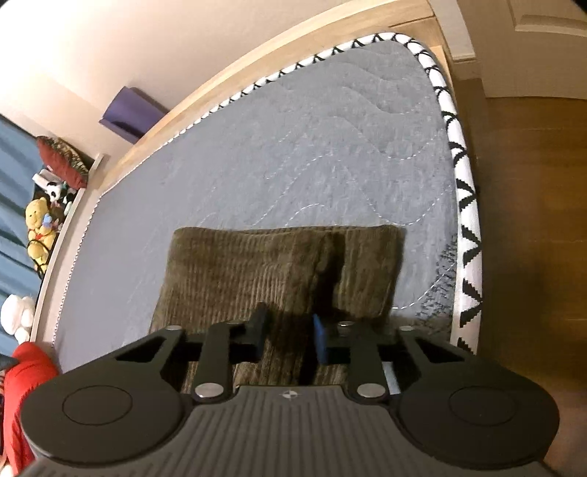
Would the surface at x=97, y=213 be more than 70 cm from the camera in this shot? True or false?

True.

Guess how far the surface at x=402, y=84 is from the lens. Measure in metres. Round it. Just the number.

0.20

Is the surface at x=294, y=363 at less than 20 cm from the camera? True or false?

True.

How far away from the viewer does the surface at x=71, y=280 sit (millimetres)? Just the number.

1054

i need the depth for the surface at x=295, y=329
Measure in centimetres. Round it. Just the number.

13

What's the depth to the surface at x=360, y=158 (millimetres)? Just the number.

195

